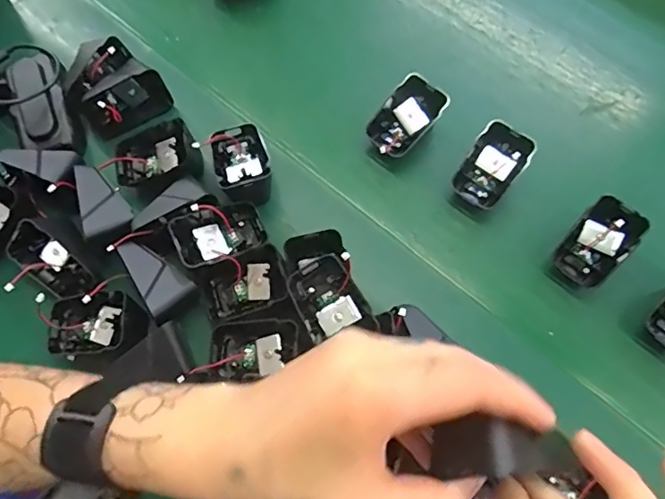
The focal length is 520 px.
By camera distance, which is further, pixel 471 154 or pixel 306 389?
pixel 471 154

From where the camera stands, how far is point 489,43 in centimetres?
50.8

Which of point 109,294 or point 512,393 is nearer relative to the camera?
point 512,393

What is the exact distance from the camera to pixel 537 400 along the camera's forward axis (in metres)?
0.213

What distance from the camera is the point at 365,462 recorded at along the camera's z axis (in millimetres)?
196

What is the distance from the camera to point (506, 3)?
0.539m

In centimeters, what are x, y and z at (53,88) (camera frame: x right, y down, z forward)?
(-24.0, -13.8, 44.8)

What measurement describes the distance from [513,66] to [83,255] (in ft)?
1.373

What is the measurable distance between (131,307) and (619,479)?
31.4 centimetres

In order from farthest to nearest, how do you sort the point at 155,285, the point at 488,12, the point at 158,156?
the point at 488,12
the point at 158,156
the point at 155,285

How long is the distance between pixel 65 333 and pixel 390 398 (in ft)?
0.981

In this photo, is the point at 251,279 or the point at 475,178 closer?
the point at 251,279

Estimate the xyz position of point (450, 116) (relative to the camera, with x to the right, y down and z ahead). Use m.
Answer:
(0.109, -0.123, 0.482)

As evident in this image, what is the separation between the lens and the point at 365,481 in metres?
0.198

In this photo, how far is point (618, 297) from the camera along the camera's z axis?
419 mm

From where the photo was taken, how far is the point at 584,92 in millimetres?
491

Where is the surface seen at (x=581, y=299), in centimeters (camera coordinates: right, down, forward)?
(20.0, 4.0, 42.0)

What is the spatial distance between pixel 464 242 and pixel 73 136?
34.8 cm

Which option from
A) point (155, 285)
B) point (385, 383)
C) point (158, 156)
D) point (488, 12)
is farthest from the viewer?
point (488, 12)

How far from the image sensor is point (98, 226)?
1.303 ft

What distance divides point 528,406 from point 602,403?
215mm

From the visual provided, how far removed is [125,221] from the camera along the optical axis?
0.407 metres

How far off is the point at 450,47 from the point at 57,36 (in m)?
0.379
